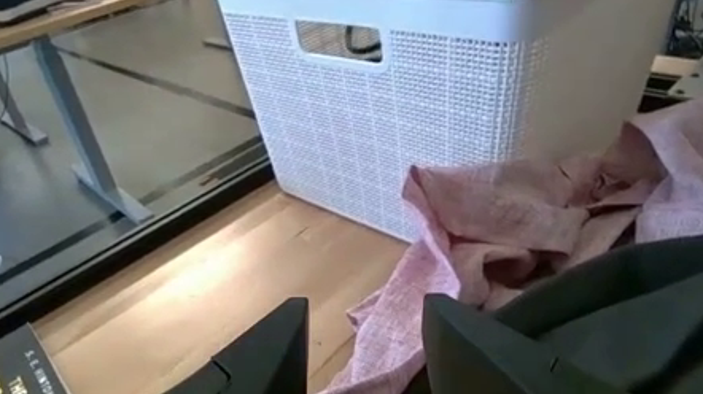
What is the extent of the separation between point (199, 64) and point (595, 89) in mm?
3965

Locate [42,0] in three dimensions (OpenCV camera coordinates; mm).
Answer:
(-1020, -648, 1653)

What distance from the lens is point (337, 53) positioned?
44.9 cm

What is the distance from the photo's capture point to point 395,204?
18.37 inches

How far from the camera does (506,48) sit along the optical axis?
12.93 inches

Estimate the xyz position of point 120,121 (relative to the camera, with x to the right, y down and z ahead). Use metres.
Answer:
(-1.504, -0.491, 3.265)

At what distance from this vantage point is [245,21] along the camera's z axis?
46.5 centimetres

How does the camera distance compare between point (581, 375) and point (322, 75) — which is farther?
point (322, 75)

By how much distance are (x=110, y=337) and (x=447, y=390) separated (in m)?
0.396

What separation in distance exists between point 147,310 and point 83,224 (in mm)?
2158

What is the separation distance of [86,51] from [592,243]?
5144 millimetres

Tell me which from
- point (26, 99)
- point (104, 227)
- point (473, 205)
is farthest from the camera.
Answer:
point (26, 99)

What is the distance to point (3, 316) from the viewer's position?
41.6 cm

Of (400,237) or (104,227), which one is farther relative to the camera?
(104,227)

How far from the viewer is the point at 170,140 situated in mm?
2925

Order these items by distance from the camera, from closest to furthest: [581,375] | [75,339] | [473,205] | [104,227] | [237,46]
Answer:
[581,375]
[473,205]
[75,339]
[237,46]
[104,227]

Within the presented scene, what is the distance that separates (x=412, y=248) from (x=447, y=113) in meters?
0.113

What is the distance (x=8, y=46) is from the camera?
150.8 cm

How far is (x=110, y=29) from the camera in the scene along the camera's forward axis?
201.30 inches

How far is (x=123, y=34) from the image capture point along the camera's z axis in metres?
5.001

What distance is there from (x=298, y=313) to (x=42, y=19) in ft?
6.218

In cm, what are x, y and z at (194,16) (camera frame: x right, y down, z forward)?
(-157.9, -180.7, 516.8)
